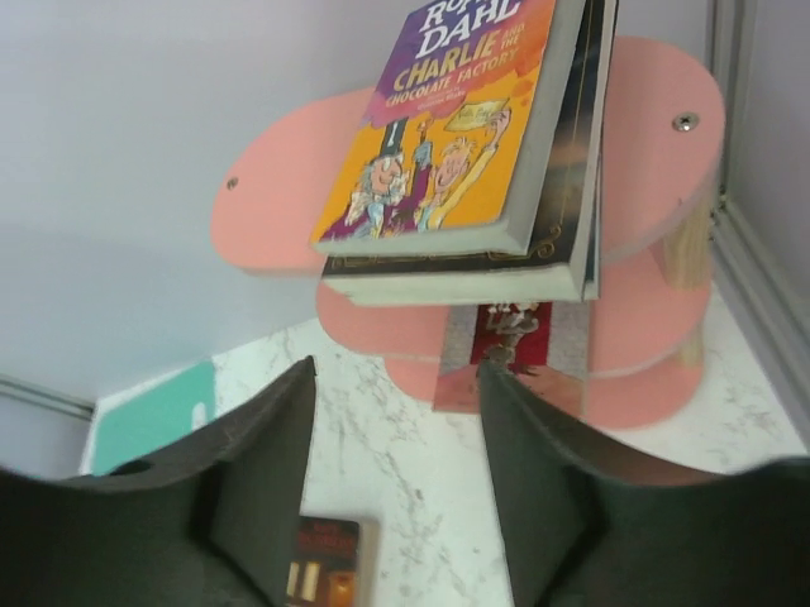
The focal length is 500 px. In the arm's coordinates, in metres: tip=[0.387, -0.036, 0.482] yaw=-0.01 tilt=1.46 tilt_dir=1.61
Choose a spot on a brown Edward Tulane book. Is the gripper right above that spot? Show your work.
Brown Edward Tulane book: at (552, 272)
Going straight down, the gripper lands at: (606, 551)
Offset right in the image ≈ 0.045 m, after correcting for the viewing angle (in raw pixels, the point is left of the landing spot)
Offset up in the image ≈ 0.064 m
Image right, in the arm's axes = (cos(yaw), sin(yaw)) = (cos(-0.01), sin(-0.01)) = (1.000, -0.010)
Image up, in the arm's axes = (-sin(yaw), cos(yaw)) = (0.010, 1.000)
Move = offset right · image right + offset up · image up = 0.045 · (1.000, -0.010) + 0.064 · (0.010, 1.000) = (0.046, 0.064) m
Target = tip + move = (0.387, -0.036) + (0.046, 0.064) = (0.433, 0.028) m
Distance to move = √(0.046² + 0.064²) = 0.079 m
Lined up (within 0.02 m)? 0.079 ≥ 0.02, so no
